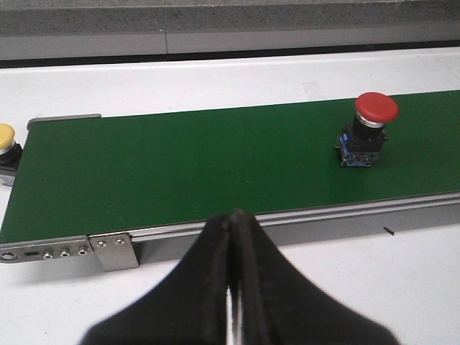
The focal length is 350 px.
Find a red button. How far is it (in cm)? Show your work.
Location: (376, 107)
Edges: (356, 107), (397, 107)
Apparent size = 397 - 356 = 41 px
True size: about 3.8 cm
Depth = focal length * true size / apparent size = 350 * 3.8 / 41 = 32.4 cm
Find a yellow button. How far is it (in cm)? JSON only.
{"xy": [7, 132], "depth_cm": 37.7}
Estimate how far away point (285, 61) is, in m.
0.61
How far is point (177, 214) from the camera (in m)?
0.33
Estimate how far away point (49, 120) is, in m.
0.40
